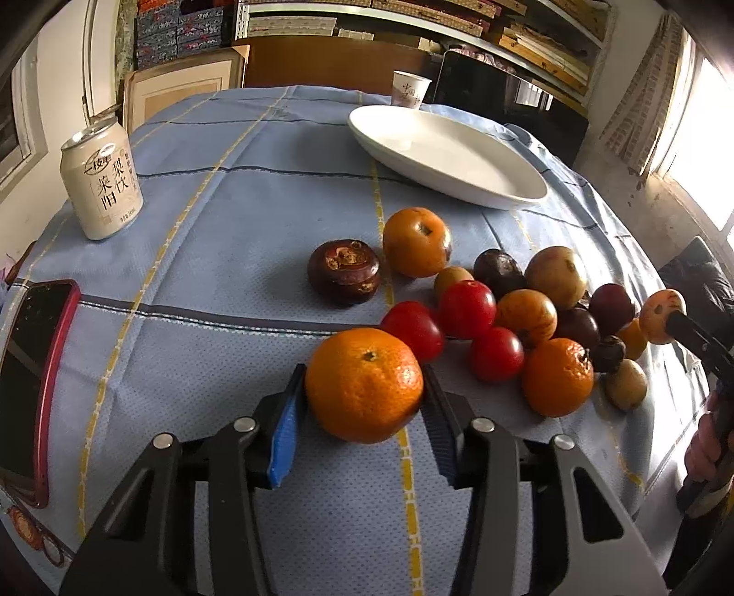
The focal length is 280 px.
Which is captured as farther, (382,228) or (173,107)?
(173,107)

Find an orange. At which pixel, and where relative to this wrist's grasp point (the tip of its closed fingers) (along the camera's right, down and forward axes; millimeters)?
(365, 385), offset (1, -7, -39)

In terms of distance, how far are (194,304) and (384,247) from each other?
11.8cm

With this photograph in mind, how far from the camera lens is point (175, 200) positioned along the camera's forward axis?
0.633 ft

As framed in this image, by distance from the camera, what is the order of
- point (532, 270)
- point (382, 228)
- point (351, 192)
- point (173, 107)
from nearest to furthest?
point (532, 270), point (382, 228), point (351, 192), point (173, 107)

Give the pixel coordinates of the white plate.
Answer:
(505, 193)

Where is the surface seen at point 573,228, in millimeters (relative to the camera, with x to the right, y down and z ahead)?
(293, -103, 302)

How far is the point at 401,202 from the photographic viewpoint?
232 millimetres

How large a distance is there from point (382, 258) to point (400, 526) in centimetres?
15.5

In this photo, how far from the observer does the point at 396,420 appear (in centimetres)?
9.3

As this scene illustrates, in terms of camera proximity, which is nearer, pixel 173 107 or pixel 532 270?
pixel 532 270

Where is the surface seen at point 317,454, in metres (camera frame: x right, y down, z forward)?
(-0.019, 0.064, 0.106)

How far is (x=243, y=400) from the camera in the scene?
11.5 cm

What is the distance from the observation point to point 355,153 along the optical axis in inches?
11.05

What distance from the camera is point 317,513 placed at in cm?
8.9

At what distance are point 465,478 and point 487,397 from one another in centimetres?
8.0

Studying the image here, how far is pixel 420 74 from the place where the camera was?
96.6 centimetres

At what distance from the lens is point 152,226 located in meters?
0.170

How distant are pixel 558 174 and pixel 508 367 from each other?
0.550 m
